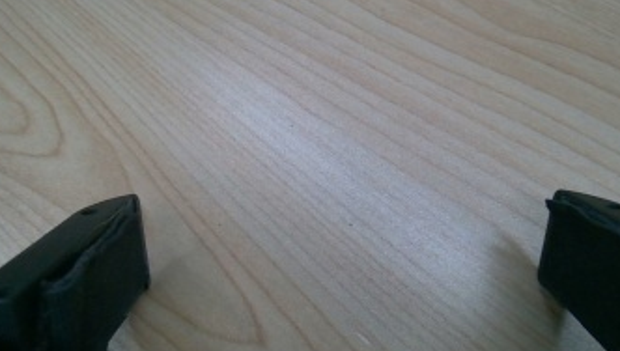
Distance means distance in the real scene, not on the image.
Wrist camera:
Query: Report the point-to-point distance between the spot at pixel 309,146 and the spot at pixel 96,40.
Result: Around 8.0cm.
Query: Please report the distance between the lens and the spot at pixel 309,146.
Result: The camera is 11.4cm from the spot at pixel 309,146.
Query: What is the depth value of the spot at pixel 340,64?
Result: About 12.7cm from the camera.
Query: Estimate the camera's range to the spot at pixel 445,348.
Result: I'd estimate 9.1cm.
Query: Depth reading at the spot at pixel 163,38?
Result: About 13.2cm from the camera.
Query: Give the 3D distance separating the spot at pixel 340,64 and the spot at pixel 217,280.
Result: roughly 7.4cm
